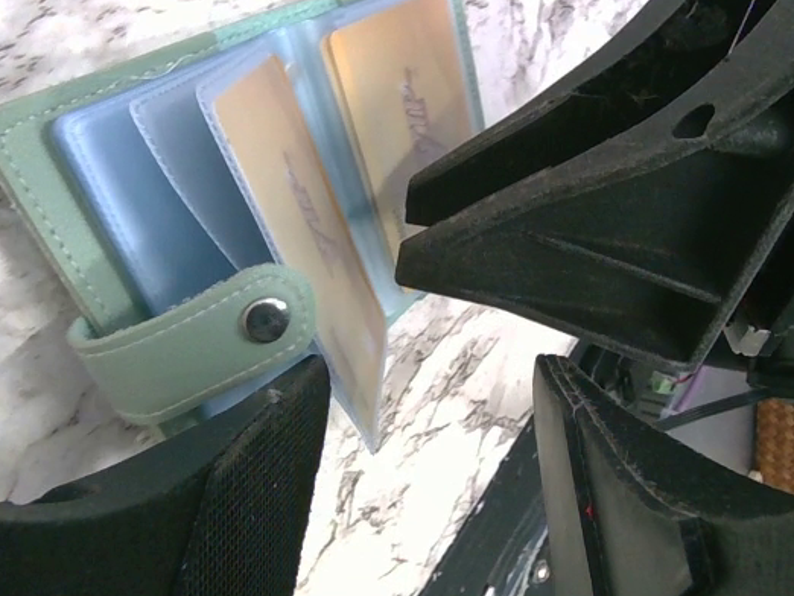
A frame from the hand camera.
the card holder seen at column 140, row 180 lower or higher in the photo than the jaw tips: higher
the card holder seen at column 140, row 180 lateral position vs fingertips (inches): left 2.2
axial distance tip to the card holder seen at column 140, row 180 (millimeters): 18
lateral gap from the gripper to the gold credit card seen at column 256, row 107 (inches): left 1.4
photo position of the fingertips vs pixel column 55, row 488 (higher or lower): higher
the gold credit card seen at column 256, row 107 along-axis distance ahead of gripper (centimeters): 3.6
